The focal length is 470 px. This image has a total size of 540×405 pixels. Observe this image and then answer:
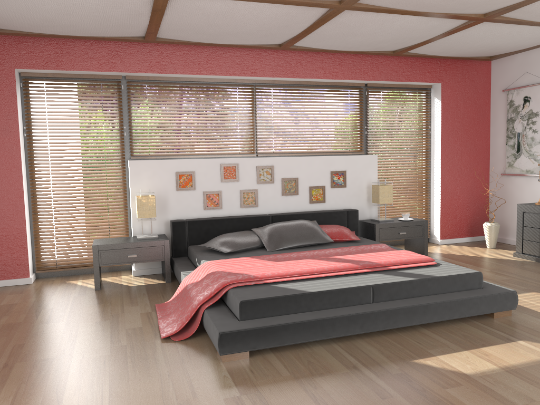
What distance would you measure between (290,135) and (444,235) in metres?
2.47

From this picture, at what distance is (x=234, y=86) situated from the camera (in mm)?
5335

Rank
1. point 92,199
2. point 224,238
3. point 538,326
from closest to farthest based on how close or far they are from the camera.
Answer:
point 538,326 → point 224,238 → point 92,199

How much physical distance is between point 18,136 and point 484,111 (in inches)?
221

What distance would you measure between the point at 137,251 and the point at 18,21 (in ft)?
7.19

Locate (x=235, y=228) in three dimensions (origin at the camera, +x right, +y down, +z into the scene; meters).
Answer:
(-0.37, 0.27, 4.99)

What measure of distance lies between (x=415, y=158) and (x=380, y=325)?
3.74 metres

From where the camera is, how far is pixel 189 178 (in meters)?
4.99

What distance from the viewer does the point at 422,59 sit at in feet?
19.4

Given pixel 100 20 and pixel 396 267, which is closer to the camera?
pixel 396 267

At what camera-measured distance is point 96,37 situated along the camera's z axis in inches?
174

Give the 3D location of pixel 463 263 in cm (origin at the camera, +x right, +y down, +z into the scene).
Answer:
(208, 66, 504)

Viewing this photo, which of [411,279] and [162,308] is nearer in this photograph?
[411,279]

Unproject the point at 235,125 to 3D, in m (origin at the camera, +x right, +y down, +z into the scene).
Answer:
(-0.40, -0.88, 5.39)

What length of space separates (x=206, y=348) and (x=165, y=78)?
322cm

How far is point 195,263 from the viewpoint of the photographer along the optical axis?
174 inches

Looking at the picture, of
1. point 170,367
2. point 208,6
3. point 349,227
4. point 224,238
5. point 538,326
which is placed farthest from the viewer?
point 349,227

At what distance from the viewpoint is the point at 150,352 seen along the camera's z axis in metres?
2.88

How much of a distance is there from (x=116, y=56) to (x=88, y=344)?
2.98 meters

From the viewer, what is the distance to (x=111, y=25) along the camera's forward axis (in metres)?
3.96

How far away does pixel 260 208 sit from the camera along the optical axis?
5.27 m

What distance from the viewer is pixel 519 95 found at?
5821mm

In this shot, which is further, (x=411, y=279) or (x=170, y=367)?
(x=411, y=279)
